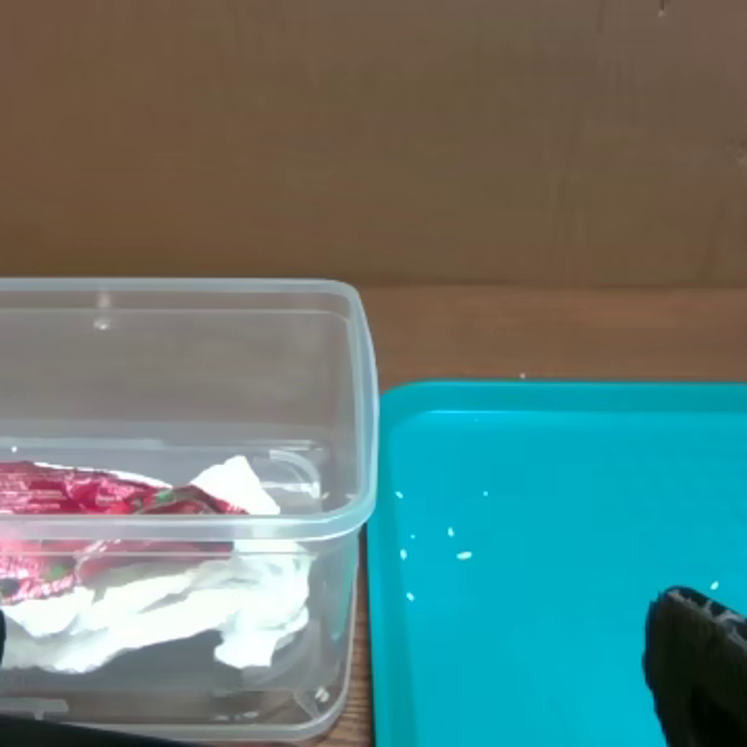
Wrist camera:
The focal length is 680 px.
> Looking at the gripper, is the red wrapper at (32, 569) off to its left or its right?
Going by the photo, left.
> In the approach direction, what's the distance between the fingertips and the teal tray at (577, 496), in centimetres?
I'd say 22.2 centimetres.
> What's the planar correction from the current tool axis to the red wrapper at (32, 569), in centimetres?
It's 10.9 centimetres to the left and 10.3 centimetres down.
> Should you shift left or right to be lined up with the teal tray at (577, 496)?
Right for the teal tray at (577, 496).
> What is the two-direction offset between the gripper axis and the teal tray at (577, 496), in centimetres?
Aligning the claw with the teal tray at (577, 496) in the gripper's own frame takes 13.3 centimetres to the right and 14.3 centimetres down.
